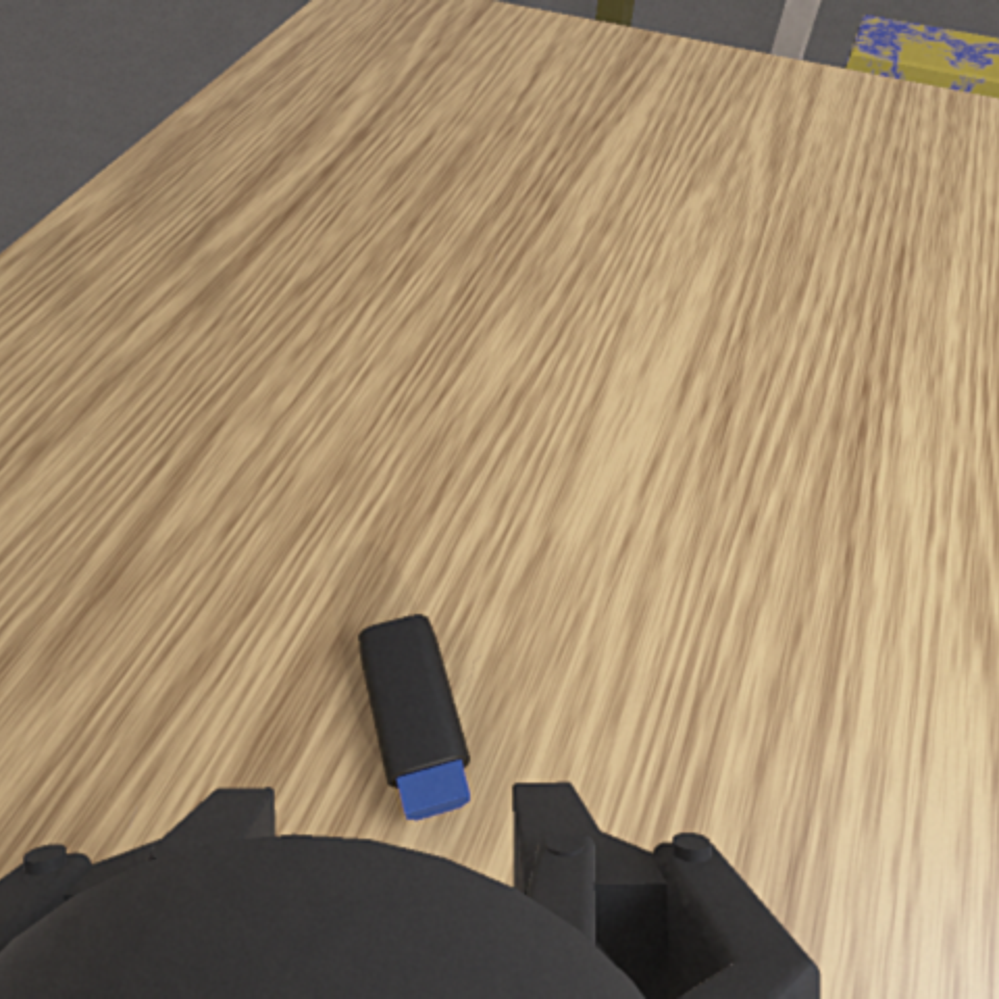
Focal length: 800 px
**if the hand moves 6 centimeters straight ahead, does it still fall short of the plug**
Yes.

**Give the two-axis move, ignoring depth, that centers the gripper on the spot at [492, 88]. Answer in cm.**
2.1 to the right; 25.2 up

**How far in front of the end effector tip, along its axis, is the spot at [700, 490]? Answer in cm. Number only.**
14.1

**What lateral correction lines the TCP up with the spot at [700, 490]? Answer in cm.**
8.6 to the right

**What left/right and up/down correction puts the spot at [323, 635] dead ahead of the jaws? Answer in cm.**
3.1 to the left; 0.8 up

**Tell me whether the jaws would still fall short of the spot at [492, 88] once pushed 10 centimeters along their axis.**
Yes.

**For alignment with the spot at [700, 490], how much vertical motion in the tool frame does the gripper need? Answer in cm.**
4.9 up

